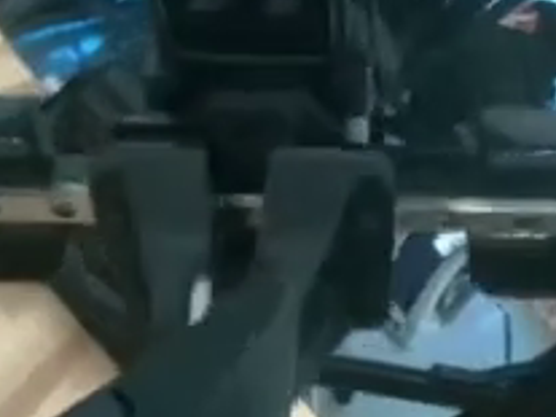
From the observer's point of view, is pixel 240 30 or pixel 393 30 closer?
pixel 240 30

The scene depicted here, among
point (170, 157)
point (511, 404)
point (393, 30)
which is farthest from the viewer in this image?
point (511, 404)

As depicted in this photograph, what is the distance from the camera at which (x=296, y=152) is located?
0.682ft

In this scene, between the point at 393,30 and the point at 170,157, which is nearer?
the point at 170,157

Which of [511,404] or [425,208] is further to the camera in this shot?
[511,404]

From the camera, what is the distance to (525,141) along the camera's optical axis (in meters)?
0.211

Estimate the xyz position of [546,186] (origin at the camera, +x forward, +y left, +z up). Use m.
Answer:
(0.216, -0.068, 0.005)

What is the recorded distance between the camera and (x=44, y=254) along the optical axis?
0.255m

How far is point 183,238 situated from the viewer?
202mm

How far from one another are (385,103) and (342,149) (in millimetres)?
40

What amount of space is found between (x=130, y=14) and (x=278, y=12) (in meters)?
2.502

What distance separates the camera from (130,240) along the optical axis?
20.6 centimetres

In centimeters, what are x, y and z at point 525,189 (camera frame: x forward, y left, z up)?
(21.7, -6.3, 0.5)

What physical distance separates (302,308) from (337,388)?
19.41 inches

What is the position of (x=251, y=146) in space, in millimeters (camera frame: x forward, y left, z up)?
(227, 6, 16)

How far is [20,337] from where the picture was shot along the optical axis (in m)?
0.647

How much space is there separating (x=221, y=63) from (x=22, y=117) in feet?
0.170

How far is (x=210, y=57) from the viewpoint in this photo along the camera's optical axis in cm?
22.2

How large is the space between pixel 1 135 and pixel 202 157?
5.6cm

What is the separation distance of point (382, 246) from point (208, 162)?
0.168 ft

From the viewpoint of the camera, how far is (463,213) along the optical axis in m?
0.221

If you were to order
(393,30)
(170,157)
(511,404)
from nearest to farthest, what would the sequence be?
(170,157) < (393,30) < (511,404)

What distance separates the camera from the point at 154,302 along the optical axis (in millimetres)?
193
